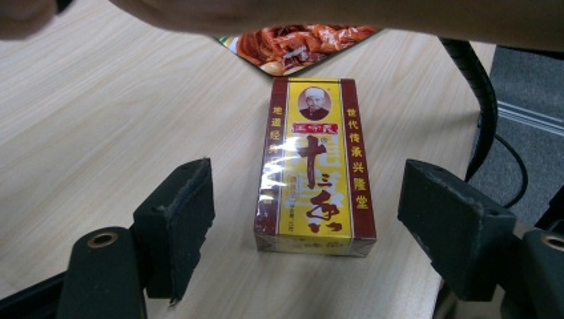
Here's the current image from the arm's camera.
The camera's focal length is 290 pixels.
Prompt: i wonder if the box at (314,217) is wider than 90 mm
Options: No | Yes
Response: No

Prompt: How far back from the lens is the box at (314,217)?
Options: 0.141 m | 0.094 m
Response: 0.141 m

